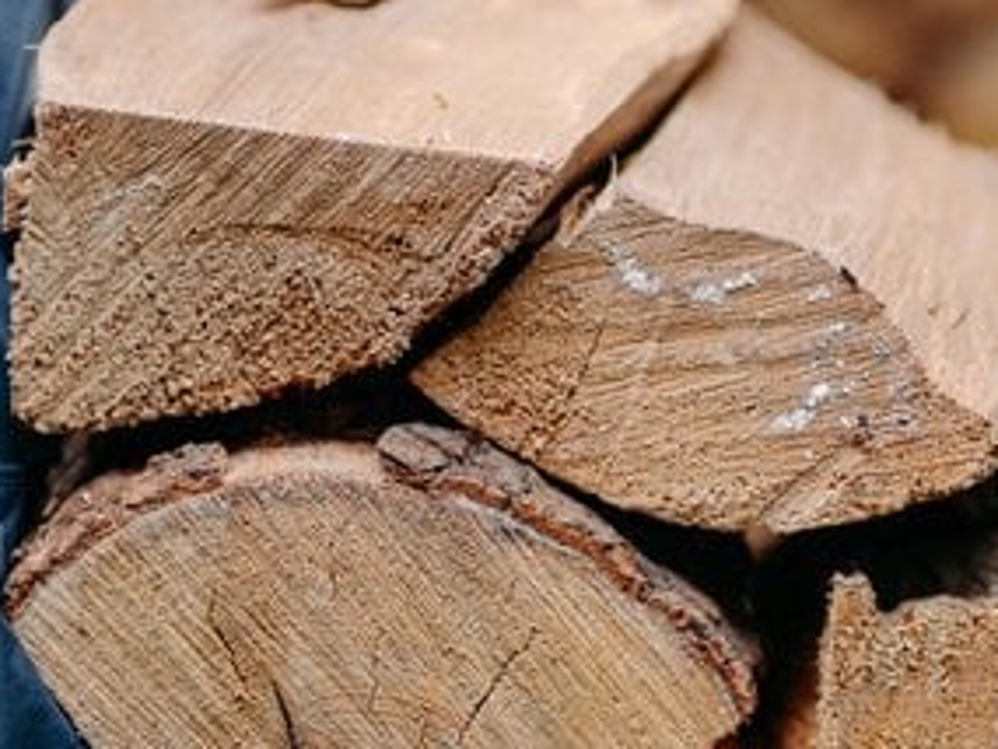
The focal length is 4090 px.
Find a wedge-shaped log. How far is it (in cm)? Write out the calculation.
Position in the image: (365, 677)
Edge pixels: (22, 635), (744, 712)
Span in pixels = sqrt((744 - 22)^2 + (712 - 635)^2) = 726 px
True span ≈ 20.6 cm
Depth = focal length * true span / span in pixels = 4090 * 20.6 / 726 = 116.1 cm
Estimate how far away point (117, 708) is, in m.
1.17
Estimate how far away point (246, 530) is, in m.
1.15
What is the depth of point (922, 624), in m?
1.17
